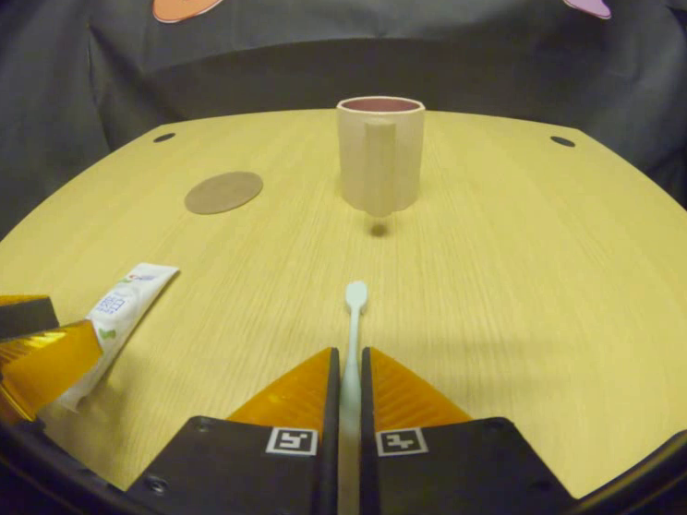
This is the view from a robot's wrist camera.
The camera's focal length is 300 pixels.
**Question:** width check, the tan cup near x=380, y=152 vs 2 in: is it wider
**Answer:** Yes

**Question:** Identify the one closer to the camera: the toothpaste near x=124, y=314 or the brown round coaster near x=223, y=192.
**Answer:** I'd say the toothpaste.

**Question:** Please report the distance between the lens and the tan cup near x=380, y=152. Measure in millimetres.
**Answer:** Roughly 193 mm.

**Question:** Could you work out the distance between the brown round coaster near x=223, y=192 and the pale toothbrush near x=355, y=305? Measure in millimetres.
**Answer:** The distance is about 222 mm.

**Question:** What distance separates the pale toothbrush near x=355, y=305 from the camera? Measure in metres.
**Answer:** Close to 0.179 m.

